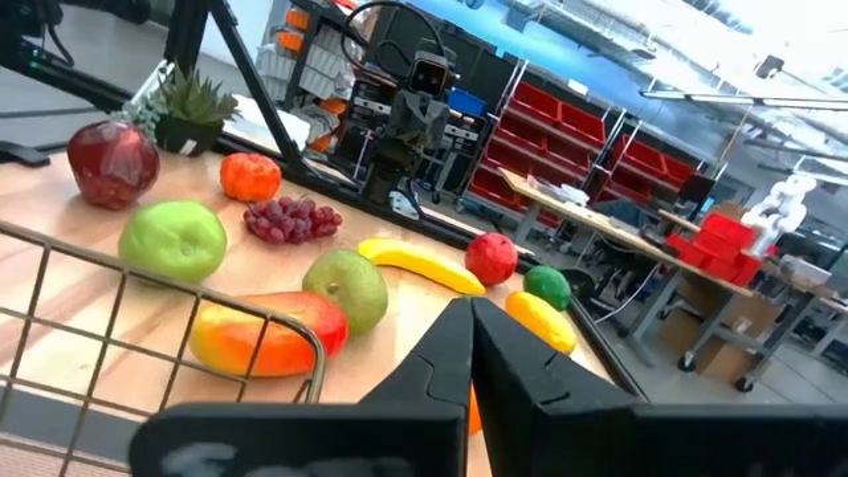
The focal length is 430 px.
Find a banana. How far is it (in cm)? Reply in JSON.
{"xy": [390, 252], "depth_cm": 56.7}
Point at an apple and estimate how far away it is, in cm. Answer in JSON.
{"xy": [113, 157], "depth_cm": 40.3}
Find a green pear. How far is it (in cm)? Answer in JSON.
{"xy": [342, 277], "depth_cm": 37.3}
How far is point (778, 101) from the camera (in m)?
4.453
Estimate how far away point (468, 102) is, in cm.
436.4
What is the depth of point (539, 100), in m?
4.426
